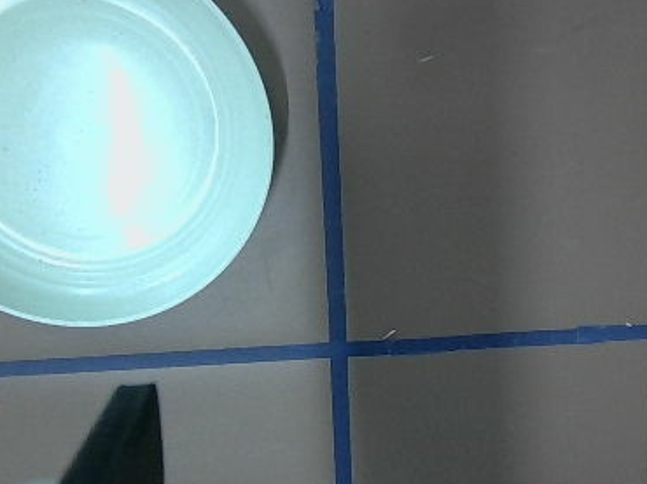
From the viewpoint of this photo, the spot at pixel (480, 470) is 50.5 cm away.
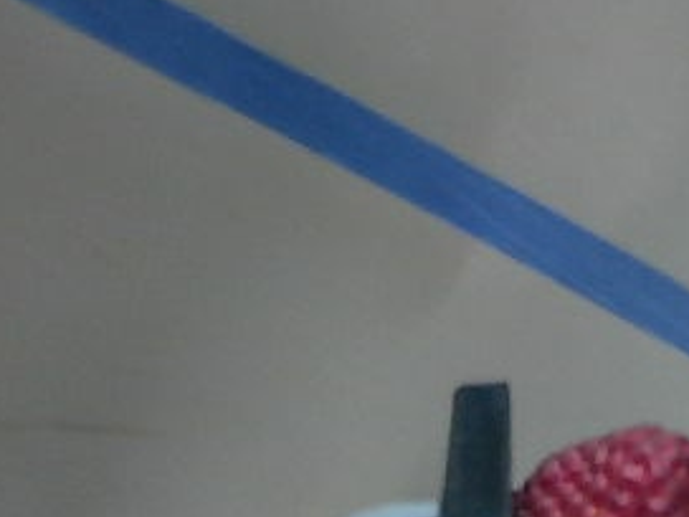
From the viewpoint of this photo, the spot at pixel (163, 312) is 18.7 cm away.
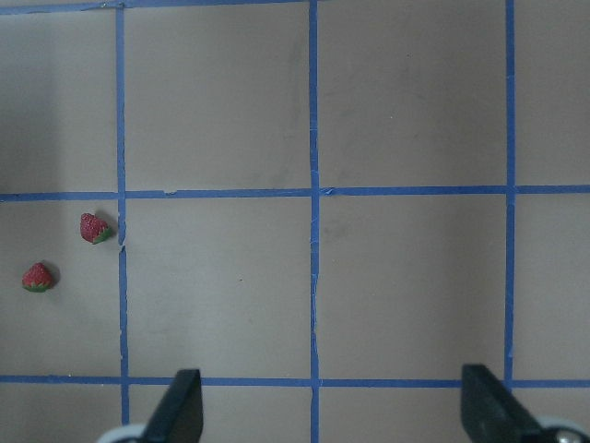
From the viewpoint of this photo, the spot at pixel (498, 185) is 51.9 cm away.
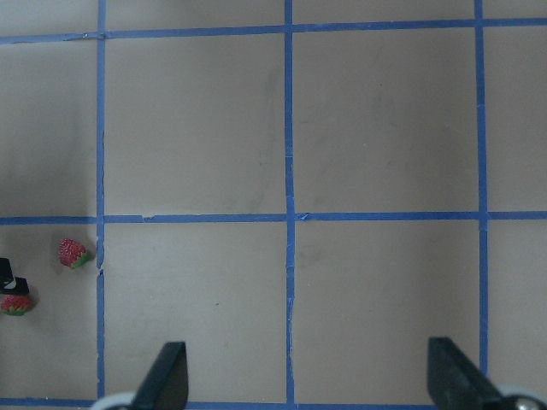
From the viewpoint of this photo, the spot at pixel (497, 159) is 48.8 cm away.
